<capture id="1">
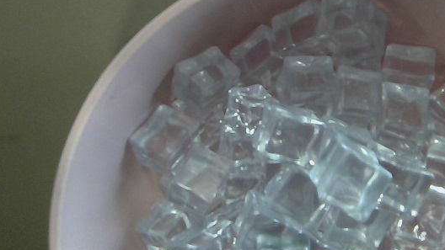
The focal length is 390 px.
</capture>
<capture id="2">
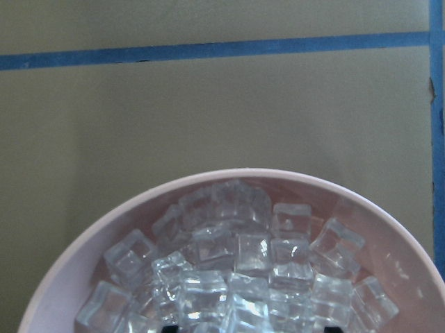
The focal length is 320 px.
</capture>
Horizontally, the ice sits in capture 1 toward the right.
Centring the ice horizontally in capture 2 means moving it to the right.
